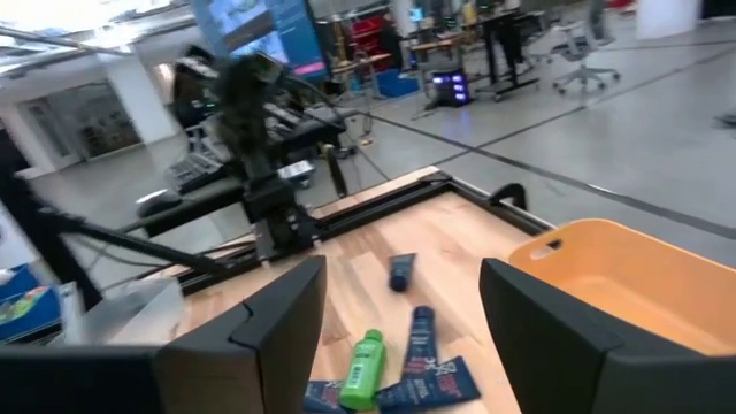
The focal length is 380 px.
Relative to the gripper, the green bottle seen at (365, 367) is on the left.
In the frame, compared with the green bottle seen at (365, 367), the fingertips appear higher.
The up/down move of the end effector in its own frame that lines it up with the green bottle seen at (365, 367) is 25.4 cm down.
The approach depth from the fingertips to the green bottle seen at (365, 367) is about 22.9 cm.
